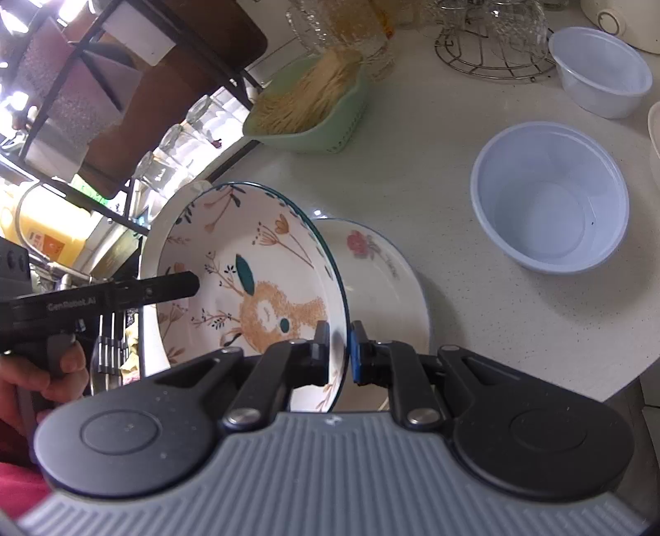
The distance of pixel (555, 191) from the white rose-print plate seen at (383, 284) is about 16.7 cm.
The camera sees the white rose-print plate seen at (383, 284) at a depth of 23.0 cm.
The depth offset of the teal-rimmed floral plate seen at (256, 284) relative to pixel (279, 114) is -11.9 cm.
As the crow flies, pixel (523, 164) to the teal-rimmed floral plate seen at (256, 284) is 22.7 cm.
